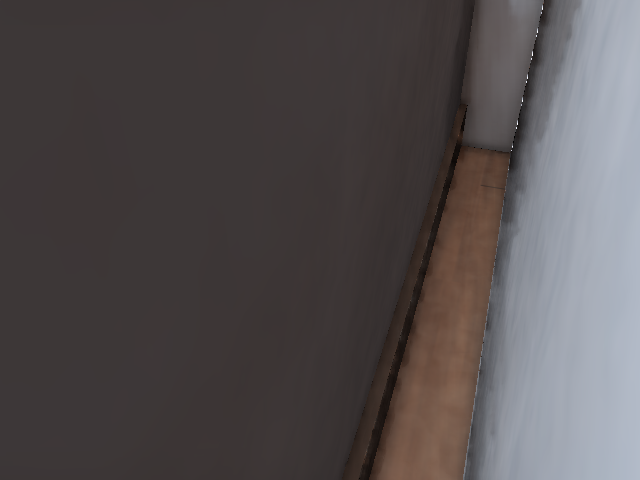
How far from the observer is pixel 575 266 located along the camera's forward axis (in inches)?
11.66

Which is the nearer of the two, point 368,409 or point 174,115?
point 174,115

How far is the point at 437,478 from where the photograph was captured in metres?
0.872

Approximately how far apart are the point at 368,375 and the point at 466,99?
3.171 feet

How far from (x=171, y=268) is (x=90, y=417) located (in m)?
0.057

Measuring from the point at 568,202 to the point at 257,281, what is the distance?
19.3cm

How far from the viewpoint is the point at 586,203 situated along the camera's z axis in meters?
0.300

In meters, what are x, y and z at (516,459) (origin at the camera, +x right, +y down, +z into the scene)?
(0.120, 0.134, 0.372)

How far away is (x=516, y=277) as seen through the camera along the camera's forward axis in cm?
63.8

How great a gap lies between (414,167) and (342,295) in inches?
15.22

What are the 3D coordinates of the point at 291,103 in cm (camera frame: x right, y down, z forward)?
(-1.4, -6.9, 30.6)

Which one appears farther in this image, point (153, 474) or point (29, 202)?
point (153, 474)

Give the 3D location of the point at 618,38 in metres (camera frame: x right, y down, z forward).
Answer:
(0.148, -0.100, 0.300)

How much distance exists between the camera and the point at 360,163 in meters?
0.498

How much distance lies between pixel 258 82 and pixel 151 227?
0.308 feet

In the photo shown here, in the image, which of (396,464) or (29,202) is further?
(396,464)

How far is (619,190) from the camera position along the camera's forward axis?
0.232 metres

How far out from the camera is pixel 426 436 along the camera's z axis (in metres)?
0.927

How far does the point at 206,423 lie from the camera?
0.276 metres

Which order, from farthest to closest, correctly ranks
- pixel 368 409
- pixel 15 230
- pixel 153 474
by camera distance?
1. pixel 368 409
2. pixel 153 474
3. pixel 15 230

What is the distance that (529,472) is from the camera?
1.030 feet

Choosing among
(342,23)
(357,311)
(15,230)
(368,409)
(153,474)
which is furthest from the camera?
(368,409)

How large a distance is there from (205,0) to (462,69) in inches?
51.63
